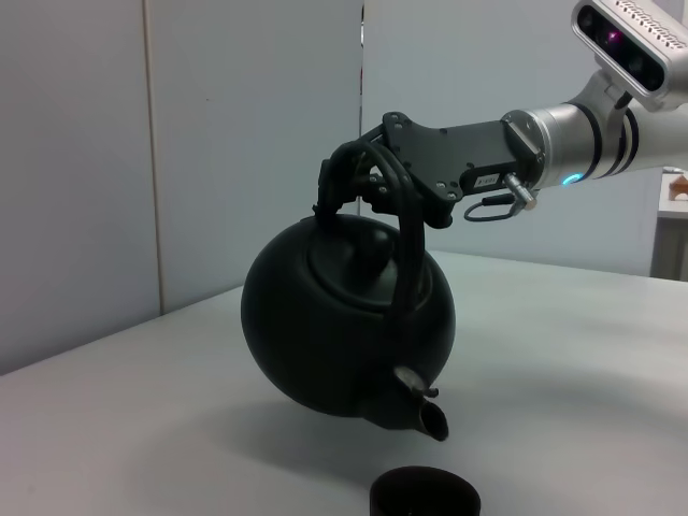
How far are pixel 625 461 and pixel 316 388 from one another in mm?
194

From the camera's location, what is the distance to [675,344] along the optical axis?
572mm

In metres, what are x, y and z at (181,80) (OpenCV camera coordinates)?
(-0.147, -0.171, 0.623)

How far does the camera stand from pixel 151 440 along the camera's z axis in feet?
1.345

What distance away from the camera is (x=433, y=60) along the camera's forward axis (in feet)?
2.886

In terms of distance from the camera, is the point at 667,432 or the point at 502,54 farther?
the point at 502,54

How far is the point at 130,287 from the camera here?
23.99 inches

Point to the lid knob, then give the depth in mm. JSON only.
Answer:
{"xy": [371, 245], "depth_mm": 339}

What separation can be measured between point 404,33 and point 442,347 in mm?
649

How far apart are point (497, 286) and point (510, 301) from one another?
5.9cm

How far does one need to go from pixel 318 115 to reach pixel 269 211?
154 mm

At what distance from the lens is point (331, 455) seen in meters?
0.392

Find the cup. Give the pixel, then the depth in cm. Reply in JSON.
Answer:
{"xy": [424, 499], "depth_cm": 30.8}

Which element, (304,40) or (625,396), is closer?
(625,396)

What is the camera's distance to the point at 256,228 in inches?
30.05

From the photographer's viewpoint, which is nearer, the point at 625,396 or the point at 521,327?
the point at 625,396

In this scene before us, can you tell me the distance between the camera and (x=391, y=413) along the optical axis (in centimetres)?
31.9

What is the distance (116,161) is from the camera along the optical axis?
57.2 centimetres

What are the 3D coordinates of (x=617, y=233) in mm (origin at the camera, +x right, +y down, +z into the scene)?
(349, -33, 820)
